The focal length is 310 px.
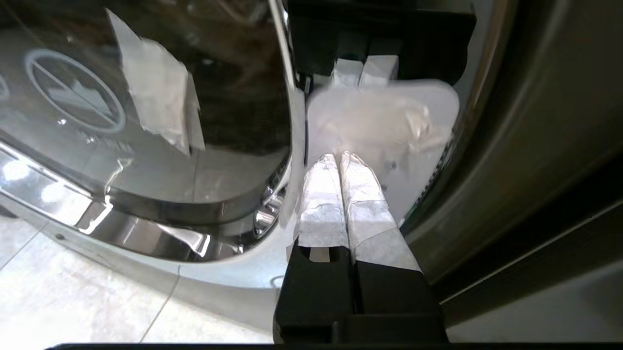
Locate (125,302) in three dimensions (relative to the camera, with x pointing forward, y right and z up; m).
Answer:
(0.647, -0.389, -0.265)

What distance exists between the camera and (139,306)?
64.5cm

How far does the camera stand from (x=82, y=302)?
63.7cm

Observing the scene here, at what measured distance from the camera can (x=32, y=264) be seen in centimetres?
67.0

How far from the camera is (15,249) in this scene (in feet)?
2.246

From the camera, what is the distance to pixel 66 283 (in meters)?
0.655

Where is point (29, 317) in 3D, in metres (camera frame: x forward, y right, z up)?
(0.611, -0.557, -0.281)

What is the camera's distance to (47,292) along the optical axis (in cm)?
64.1

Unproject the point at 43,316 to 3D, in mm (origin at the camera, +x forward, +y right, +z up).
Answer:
(615, -535, -281)

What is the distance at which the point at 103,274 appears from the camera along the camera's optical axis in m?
0.674

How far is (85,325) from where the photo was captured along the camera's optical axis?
61.3 centimetres

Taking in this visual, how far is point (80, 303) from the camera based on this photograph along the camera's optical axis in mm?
635
